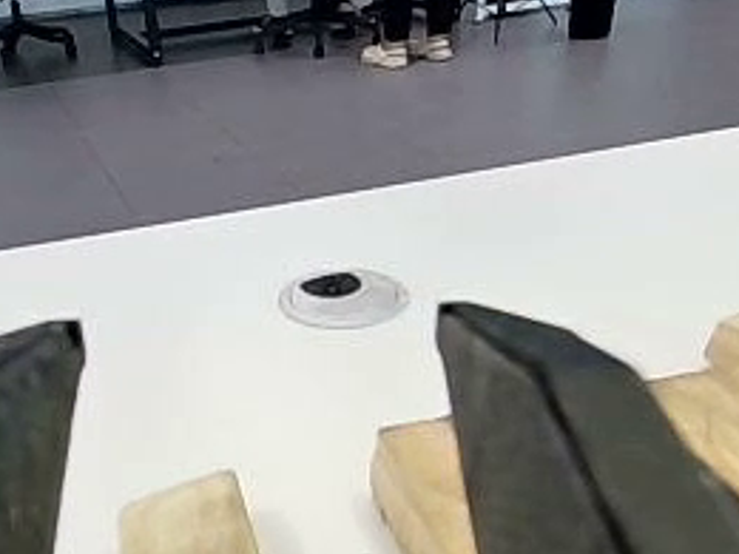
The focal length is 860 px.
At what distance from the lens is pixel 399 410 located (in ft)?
1.016

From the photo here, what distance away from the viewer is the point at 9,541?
0.071 m

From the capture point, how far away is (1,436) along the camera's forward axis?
71 mm

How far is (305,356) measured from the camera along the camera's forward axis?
1.132 ft

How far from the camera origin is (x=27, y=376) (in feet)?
0.259

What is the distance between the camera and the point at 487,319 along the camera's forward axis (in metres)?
0.091

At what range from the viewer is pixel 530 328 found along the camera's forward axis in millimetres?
87

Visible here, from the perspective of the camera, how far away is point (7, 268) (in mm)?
408
